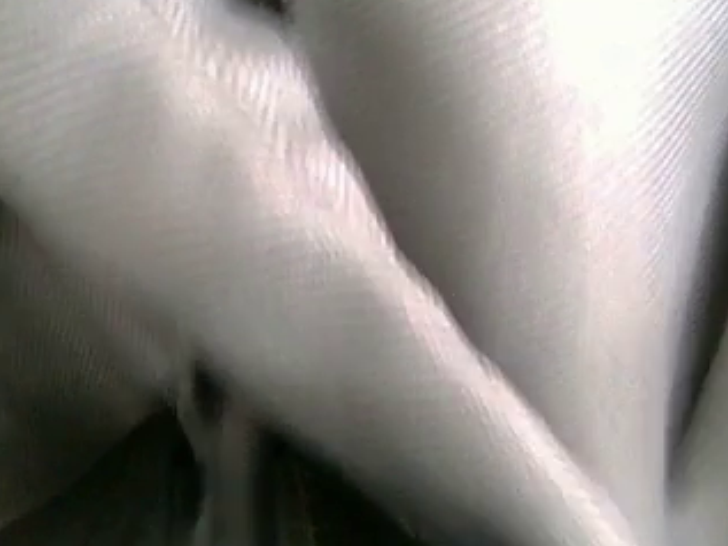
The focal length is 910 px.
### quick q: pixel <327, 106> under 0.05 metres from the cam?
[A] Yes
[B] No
B

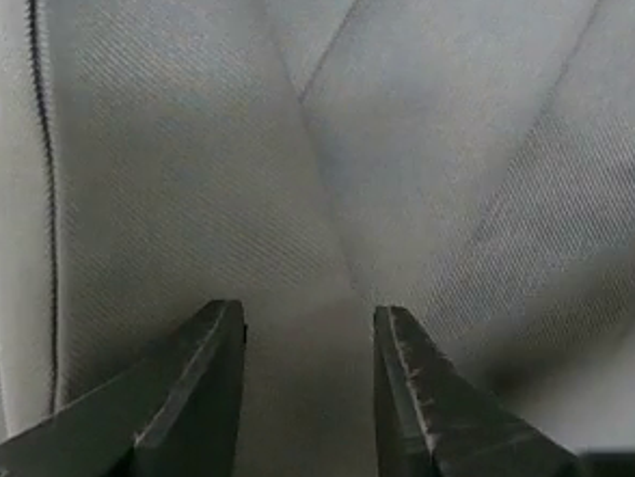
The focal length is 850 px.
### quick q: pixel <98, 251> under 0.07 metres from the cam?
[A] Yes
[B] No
B

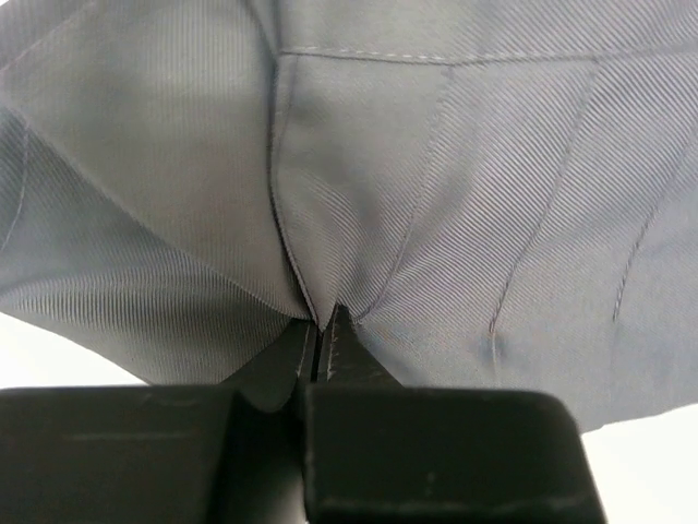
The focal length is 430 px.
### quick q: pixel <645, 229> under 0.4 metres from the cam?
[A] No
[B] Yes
B

